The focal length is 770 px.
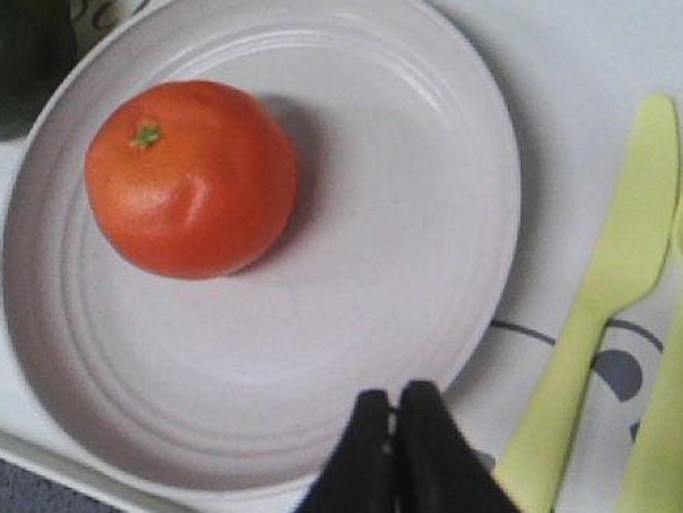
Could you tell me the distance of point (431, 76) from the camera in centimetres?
29.9

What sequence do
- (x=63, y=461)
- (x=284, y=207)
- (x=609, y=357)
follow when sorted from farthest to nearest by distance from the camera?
(x=63, y=461) > (x=284, y=207) > (x=609, y=357)

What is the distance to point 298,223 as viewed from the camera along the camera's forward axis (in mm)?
299

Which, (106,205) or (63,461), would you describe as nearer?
(106,205)

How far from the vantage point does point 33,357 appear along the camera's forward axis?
0.294 metres

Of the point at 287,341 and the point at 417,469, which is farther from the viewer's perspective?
the point at 287,341

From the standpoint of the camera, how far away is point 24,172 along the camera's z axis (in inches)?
12.28

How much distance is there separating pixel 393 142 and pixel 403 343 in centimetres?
7.8

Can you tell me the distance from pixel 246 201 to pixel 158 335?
0.264 ft

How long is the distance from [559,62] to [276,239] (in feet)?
0.412

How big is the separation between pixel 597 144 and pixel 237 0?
0.156 metres

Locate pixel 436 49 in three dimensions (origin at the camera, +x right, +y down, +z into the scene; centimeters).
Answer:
(3.6, -8.0, 29.6)

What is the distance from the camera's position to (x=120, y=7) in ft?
1.164

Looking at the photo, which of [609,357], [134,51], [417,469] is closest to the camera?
[417,469]

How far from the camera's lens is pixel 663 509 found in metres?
0.227

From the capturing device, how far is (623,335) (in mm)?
249

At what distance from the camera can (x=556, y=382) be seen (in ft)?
0.819

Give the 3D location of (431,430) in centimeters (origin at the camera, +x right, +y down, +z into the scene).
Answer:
(1.1, 2.2, 9.7)

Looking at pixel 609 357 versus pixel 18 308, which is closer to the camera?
pixel 609 357

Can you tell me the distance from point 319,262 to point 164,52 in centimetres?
11.5

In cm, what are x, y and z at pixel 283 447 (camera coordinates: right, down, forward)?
(-2.0, 6.7, 27.7)

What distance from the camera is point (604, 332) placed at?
0.251m

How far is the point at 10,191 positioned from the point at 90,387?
8.2 cm
